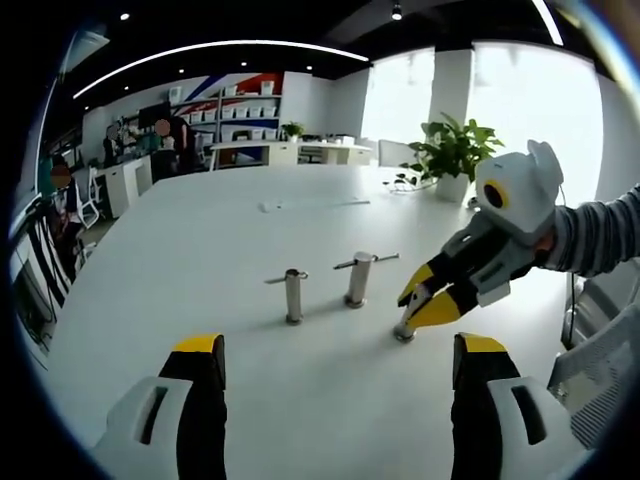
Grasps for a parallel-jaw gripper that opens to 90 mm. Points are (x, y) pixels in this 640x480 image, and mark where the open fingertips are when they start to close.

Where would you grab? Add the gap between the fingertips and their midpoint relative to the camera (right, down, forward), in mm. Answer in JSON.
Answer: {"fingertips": [[253, 301], [321, 296]], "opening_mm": 66, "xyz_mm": [-44, 52, 194]}

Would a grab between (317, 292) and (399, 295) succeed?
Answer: No

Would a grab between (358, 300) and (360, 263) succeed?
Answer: Yes

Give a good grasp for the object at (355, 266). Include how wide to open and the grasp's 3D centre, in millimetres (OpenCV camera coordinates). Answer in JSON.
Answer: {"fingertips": [[335, 271], [375, 293]], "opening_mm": 53, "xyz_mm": [22, 40, 226]}

